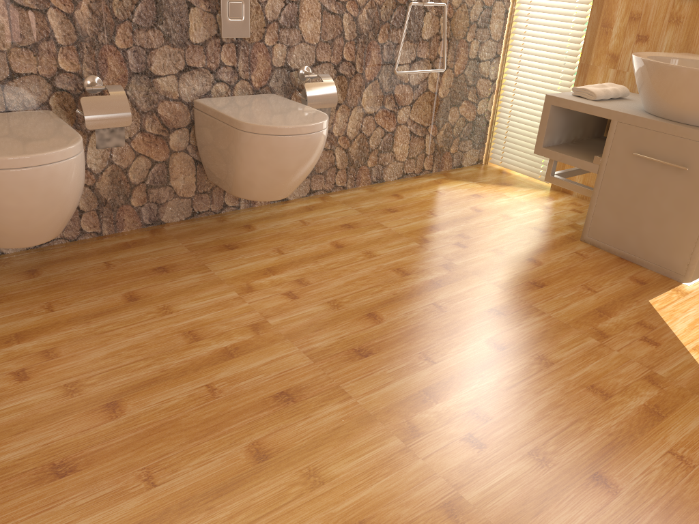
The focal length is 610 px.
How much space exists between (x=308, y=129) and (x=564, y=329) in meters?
1.10

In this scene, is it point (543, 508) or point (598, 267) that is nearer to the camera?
point (543, 508)

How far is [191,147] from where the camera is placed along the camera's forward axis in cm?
242

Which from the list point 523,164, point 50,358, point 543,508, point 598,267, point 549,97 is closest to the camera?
point 543,508

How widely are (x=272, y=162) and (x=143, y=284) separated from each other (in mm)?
612

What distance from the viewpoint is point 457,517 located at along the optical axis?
127cm

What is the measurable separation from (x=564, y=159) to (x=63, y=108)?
200 cm

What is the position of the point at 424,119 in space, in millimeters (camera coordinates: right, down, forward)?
(392, -744, 3150)

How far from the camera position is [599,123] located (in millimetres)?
2926

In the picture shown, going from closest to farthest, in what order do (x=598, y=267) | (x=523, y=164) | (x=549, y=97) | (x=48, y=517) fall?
(x=48, y=517) → (x=598, y=267) → (x=549, y=97) → (x=523, y=164)

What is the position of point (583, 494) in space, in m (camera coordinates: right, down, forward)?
(0.52, 0.52, 1.35)

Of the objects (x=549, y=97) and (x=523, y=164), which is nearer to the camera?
(x=549, y=97)

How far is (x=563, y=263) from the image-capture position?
8.01 ft

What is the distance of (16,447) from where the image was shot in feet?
4.46

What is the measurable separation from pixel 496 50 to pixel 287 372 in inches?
93.3

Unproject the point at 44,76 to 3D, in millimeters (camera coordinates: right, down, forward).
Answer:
(-1011, -615, 2007)

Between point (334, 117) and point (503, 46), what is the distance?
116 centimetres

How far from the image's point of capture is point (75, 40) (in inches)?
79.6

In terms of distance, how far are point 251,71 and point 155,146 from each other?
19.4 inches

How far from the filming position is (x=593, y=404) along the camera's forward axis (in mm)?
1637

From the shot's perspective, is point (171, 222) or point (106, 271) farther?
point (171, 222)

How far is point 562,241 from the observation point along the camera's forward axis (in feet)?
8.65

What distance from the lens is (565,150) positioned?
2.69 meters
